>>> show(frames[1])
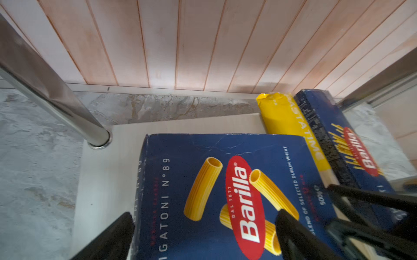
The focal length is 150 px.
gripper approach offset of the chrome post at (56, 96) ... 6.6 centimetres
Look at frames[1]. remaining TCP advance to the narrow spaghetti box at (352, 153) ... 14.0 centimetres
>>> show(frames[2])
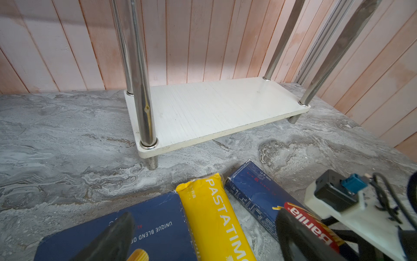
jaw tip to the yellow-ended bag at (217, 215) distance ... 14.8 centimetres
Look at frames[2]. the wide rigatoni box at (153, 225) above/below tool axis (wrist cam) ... down: 7.2 centimetres
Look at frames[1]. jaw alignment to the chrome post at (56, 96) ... left: 12.6 centimetres; up: 5.8 centimetres
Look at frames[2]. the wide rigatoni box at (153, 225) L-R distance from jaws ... left: 5.6 centimetres
